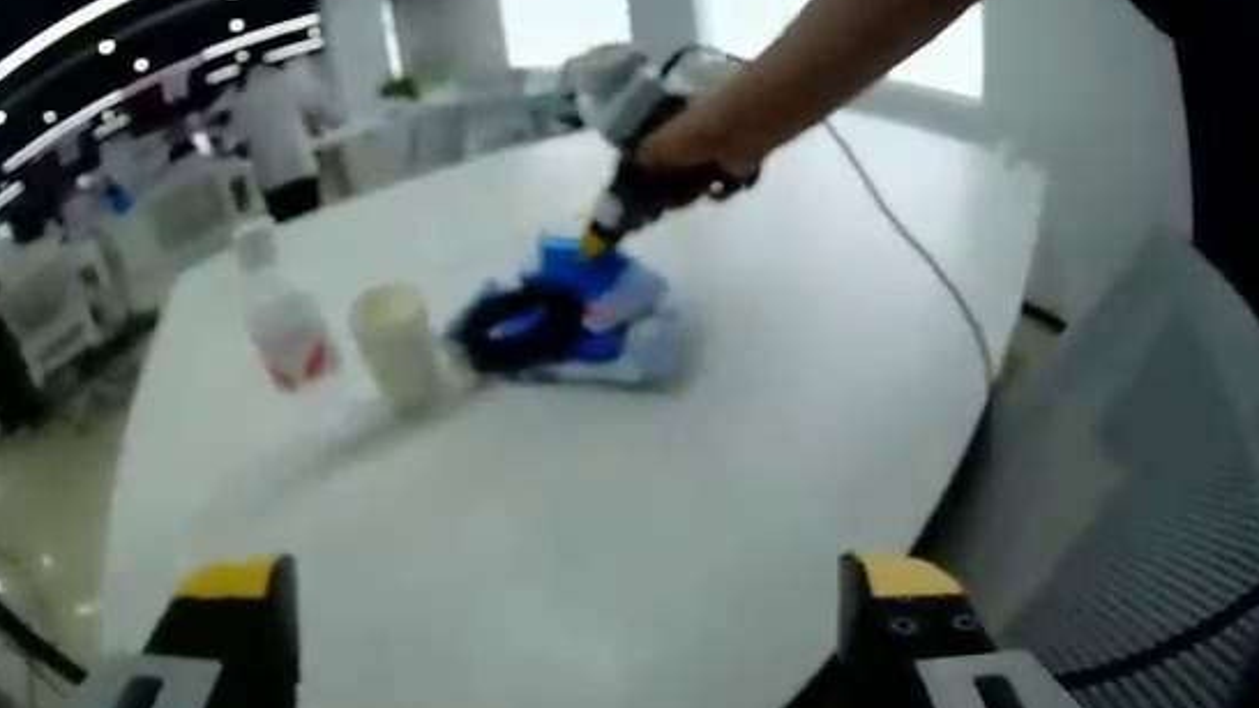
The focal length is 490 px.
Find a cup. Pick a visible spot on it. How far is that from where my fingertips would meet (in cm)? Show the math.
Where the fingertips would meet: pixel (552, 547), depth ≈ 12.4 cm
Cup: pixel (390, 321), depth ≈ 33.1 cm
Ahead = object depth − fingertip depth = 33.1 − 12.4 = 20.7 cm
Right of the fingertips ≈ -11.8 cm
Down from the fingertips ≈ -7.7 cm
Total distance = √(ahead² + right² + down²) = √(20.7² + (-11.8)² + (-7.7)²) = 25.0 cm
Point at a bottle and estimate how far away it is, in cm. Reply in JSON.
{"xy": [289, 328], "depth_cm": 29.0}
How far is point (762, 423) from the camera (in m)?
0.321
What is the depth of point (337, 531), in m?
0.282
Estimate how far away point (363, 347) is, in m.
0.341
